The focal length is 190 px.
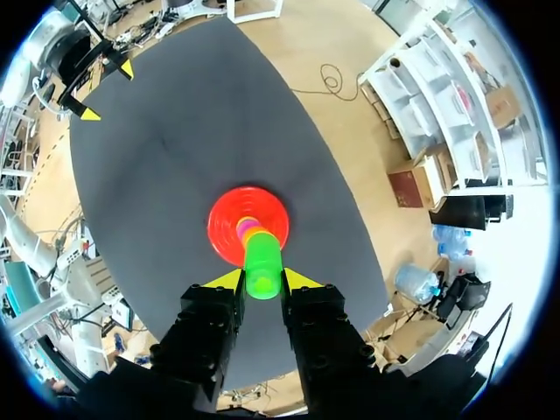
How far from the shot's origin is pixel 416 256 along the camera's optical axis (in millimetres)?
1310

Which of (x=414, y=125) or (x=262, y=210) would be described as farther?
(x=414, y=125)

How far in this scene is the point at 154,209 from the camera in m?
0.374

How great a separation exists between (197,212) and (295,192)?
22.0 centimetres

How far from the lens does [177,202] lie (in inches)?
14.94

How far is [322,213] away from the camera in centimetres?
41.4

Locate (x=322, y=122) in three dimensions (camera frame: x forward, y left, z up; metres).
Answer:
(1.177, -0.368, 0.573)

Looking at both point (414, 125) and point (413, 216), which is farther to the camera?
point (413, 216)

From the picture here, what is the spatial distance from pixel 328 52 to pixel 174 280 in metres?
1.885

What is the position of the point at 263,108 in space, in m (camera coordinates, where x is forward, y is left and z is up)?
(0.393, 0.014, 0.223)

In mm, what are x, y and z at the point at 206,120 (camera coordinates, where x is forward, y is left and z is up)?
(381, 146, 195)

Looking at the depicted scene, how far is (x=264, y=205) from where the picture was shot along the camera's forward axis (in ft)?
1.256

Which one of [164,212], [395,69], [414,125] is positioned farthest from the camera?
[414,125]

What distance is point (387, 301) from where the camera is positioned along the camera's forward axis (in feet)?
1.484

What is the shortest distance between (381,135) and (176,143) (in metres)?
1.469

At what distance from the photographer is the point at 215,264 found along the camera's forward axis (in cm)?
39.3

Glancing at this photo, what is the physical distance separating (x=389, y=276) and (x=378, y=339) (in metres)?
0.566

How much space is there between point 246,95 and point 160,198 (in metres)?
0.315

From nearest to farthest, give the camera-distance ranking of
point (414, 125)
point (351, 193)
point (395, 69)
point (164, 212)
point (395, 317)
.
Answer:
1. point (164, 212)
2. point (351, 193)
3. point (395, 69)
4. point (414, 125)
5. point (395, 317)

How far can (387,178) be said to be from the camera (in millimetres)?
1244

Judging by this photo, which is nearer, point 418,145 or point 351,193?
point 351,193

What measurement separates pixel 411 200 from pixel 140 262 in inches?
62.52

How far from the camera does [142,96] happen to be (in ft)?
1.166
